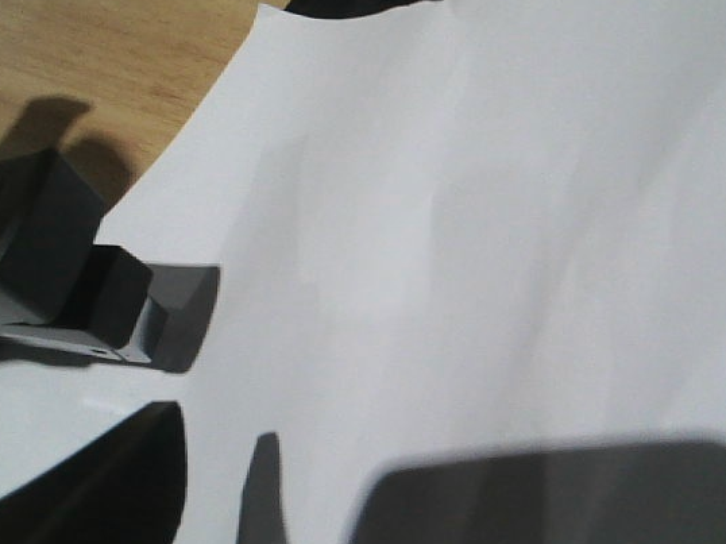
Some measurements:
**Question:** Identify whether the paper at (508, 224) is left or right of the gripper in the image.
**Answer:** right

**Question:** How far forward of the tool tip is the paper at (508, 224), along the tool axis, in cm? Just the number.
**Answer:** 6.0

**Question:** how far is the paper at (508, 224) off the gripper line vertically in the hand cam
I need it in cm. Just the number. Count down as positive.
**Answer:** -2.4

